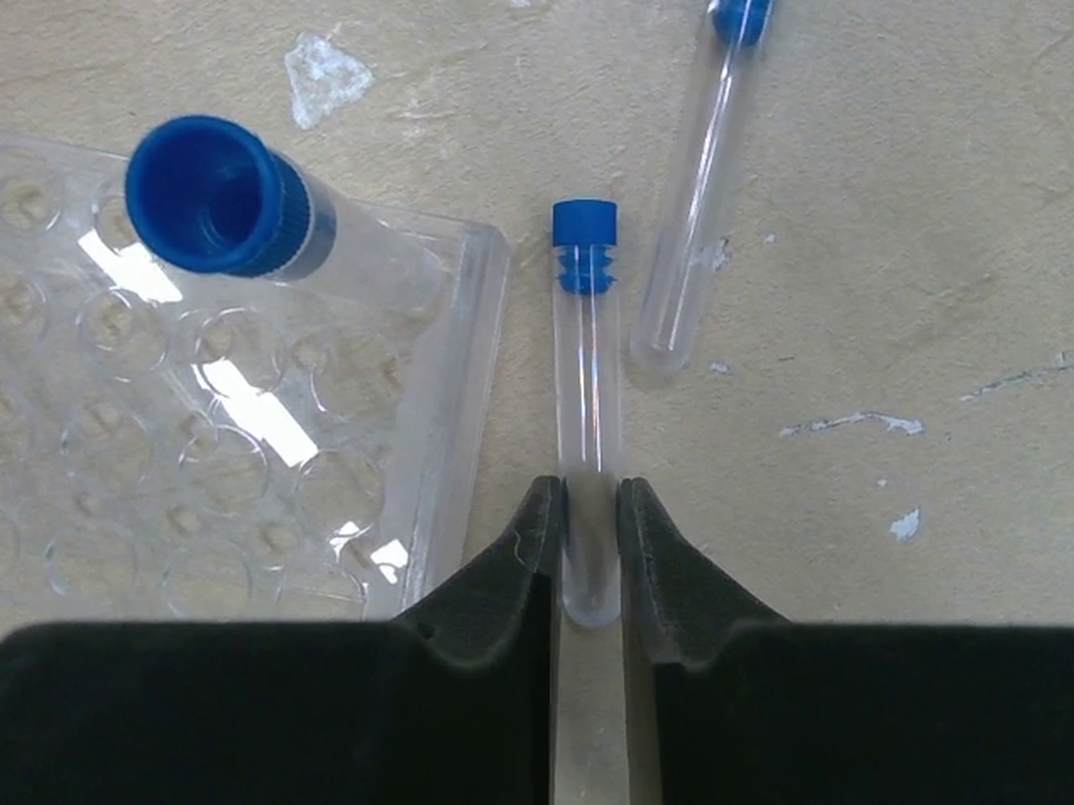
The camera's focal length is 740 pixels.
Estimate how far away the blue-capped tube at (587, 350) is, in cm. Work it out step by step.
Real size: about 8.8 cm
Opposite edges: (583, 200), (595, 626)
Size in the image = sqrt((595 - 583)^2 + (626 - 200)^2) = 426 px
Distance from the camera = focal length * real size / size in the image = 740 * 8.8 / 426 = 15.3 cm
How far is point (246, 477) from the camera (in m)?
0.15
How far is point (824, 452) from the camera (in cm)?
15.6
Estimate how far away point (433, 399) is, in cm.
15.1
